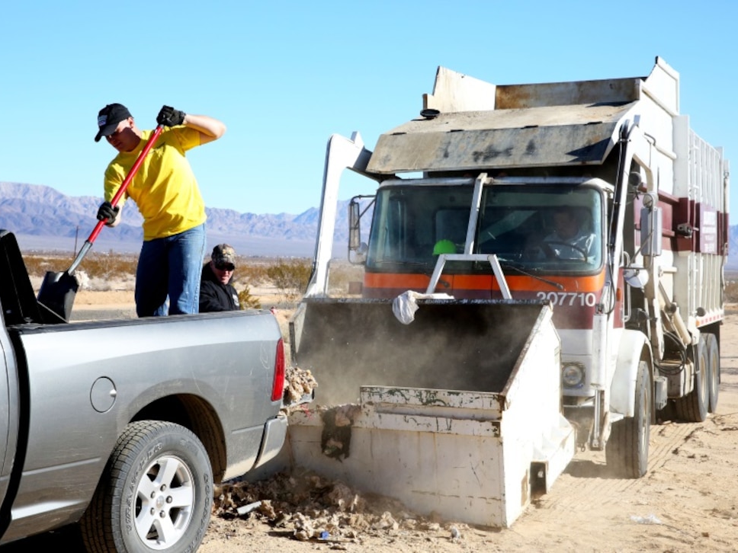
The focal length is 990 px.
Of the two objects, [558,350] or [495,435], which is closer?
[495,435]

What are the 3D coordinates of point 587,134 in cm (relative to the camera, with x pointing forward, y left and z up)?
(828, -183, 119)

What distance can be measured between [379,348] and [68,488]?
375 cm

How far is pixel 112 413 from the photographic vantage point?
15.3 feet

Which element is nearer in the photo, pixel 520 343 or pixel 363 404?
pixel 363 404

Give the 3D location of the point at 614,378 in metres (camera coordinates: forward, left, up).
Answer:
(8.17, -2.04, -0.84)

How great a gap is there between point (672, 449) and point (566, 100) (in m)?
3.74

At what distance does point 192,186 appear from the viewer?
669 cm

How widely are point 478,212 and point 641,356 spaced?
217 centimetres

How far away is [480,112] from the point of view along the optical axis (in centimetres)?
972

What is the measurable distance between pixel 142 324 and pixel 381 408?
1.98 metres

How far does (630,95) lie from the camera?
9.70 metres

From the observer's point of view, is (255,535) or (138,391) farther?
(255,535)

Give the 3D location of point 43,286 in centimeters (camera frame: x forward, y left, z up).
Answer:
(564, 185, -6)

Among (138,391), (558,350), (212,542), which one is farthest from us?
(558,350)

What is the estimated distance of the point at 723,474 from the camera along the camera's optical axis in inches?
338

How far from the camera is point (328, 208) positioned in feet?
28.8

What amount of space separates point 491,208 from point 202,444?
12.6 feet

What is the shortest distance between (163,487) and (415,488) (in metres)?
1.96

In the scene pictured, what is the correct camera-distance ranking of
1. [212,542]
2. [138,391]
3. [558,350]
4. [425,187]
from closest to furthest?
1. [138,391]
2. [212,542]
3. [558,350]
4. [425,187]

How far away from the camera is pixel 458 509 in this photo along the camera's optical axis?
248 inches

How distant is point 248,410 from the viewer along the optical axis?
18.2ft

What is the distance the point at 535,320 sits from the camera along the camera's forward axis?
7544 millimetres
